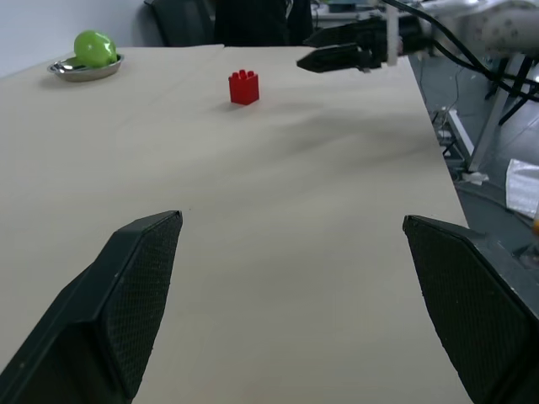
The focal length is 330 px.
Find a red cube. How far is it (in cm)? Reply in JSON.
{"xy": [243, 87], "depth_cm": 46.6}
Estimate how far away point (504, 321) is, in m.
0.061
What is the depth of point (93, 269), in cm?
6.5
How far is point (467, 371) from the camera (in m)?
0.071
